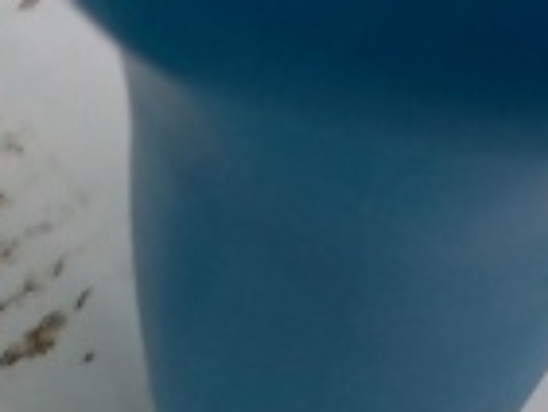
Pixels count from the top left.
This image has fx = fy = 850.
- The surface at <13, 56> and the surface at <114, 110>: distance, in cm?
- 3.1 cm
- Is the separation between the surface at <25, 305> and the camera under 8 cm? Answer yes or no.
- no
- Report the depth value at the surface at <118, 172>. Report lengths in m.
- 0.197 m
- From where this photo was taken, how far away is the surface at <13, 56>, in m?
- 0.213 m
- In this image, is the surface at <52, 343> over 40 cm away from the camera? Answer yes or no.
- no
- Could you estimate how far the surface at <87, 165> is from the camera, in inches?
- 7.8 in
